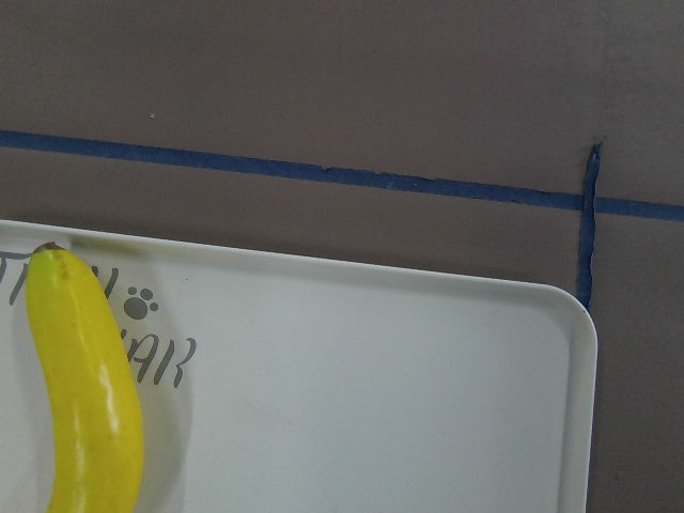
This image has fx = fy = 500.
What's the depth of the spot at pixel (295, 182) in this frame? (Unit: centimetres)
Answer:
31 centimetres
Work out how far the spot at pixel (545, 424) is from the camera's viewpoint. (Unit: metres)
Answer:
0.29 metres
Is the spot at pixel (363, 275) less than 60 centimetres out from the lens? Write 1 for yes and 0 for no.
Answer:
1
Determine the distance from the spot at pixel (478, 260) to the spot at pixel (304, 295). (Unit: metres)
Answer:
0.11 metres
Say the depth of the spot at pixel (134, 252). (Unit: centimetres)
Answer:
30 centimetres
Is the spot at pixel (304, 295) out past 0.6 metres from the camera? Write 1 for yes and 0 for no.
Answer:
0
